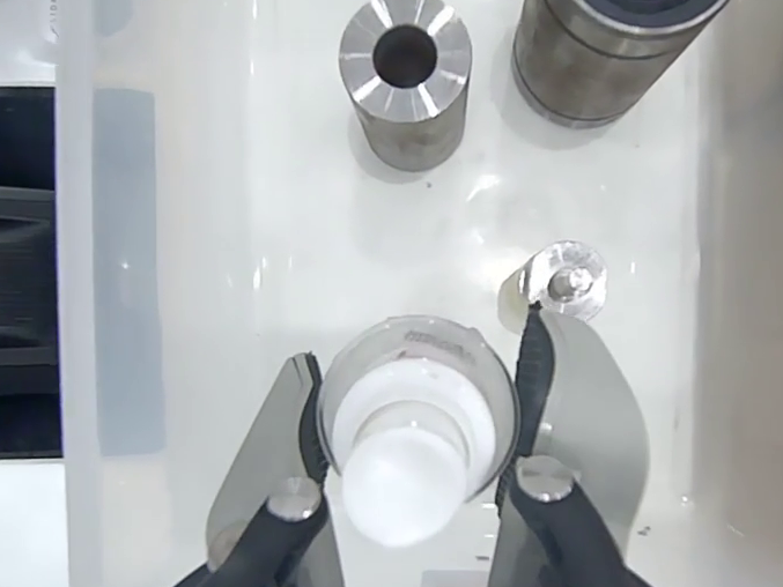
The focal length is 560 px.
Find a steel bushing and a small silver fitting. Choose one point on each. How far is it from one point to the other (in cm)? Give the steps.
Steel bushing: at (407, 74), depth ≈ 16.3 cm
Small silver fitting: at (567, 281), depth ≈ 16.3 cm
Offset across the image ≈ 7.7 cm
Depth offset = 16.3 − 16.3 = 0.0 cm
Straight-line distance = √(offset across the image² + depth offset²) = √(7.7² + 0.0²) = 7.7 cm
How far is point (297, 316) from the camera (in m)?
0.210
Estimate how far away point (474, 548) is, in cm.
21.6
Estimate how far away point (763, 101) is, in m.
0.173
